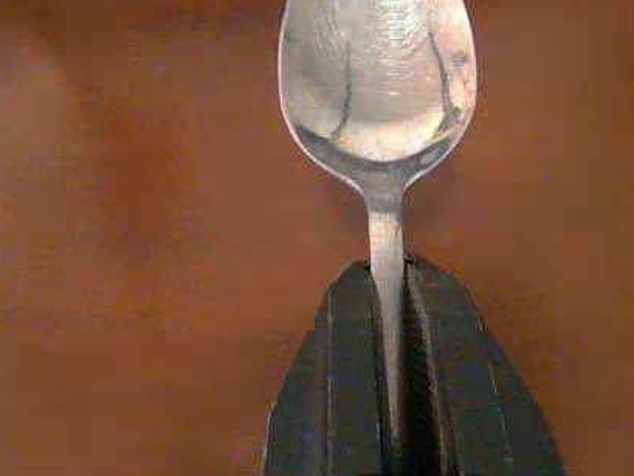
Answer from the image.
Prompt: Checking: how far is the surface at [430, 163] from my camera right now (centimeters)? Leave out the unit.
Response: 12.1

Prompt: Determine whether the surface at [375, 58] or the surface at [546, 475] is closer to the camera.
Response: surface at [546, 475]

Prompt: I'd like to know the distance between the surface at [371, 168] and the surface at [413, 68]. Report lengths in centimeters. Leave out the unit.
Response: 2.2

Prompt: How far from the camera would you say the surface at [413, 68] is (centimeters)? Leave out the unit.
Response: 12.4

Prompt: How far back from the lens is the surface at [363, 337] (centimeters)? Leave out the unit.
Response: 8.3

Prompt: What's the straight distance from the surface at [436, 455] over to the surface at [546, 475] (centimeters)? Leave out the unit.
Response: 1.5

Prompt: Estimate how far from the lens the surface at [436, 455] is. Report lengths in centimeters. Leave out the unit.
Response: 7.8

